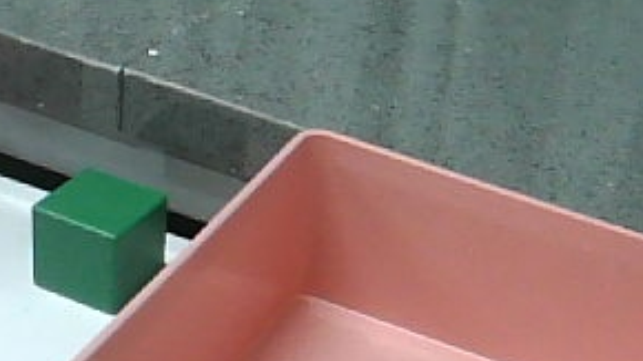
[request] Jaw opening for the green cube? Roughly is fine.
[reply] About 64 millimetres.
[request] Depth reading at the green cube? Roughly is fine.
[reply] About 545 millimetres.
